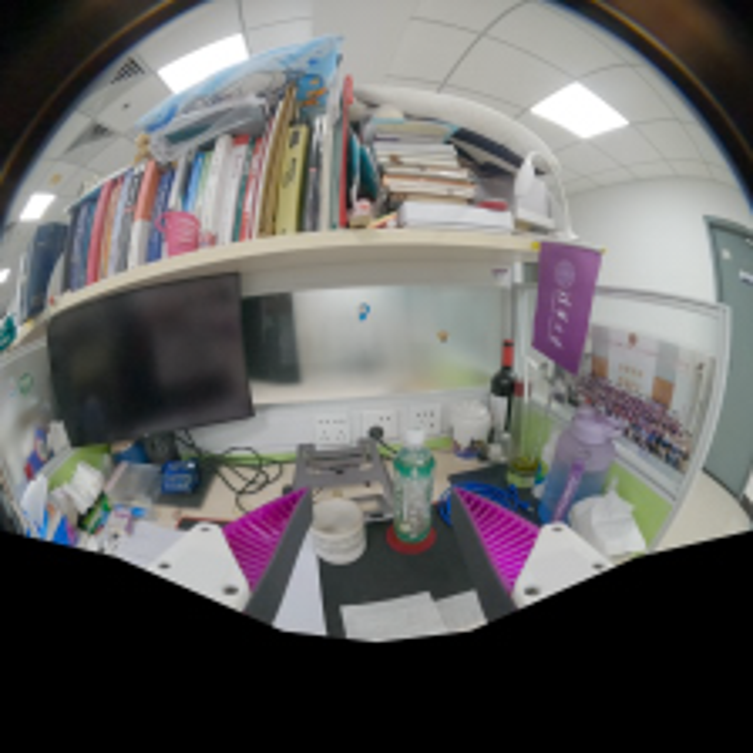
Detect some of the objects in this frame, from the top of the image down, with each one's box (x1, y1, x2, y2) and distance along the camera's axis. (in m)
- book: [276, 124, 309, 235], 0.374 m
- book: [219, 134, 249, 245], 0.368 m
- book: [145, 168, 175, 262], 0.360 m
- pink mesh basket: [155, 212, 202, 255], 0.331 m
- purple pennant flag: [531, 242, 602, 373], 0.376 m
- dark wine bottle: [491, 340, 514, 440], 0.668 m
- green plastic bottle: [393, 430, 437, 545], 0.389 m
- blue cable: [437, 481, 531, 528], 0.515 m
- pink mesh basket: [454, 487, 538, 592], 0.096 m
- pink mesh basket: [225, 491, 306, 592], 0.095 m
- red round coaster: [387, 524, 437, 555], 0.443 m
- white paper sheet: [272, 534, 326, 635], 0.305 m
- white paper sheet: [343, 592, 447, 642], 0.297 m

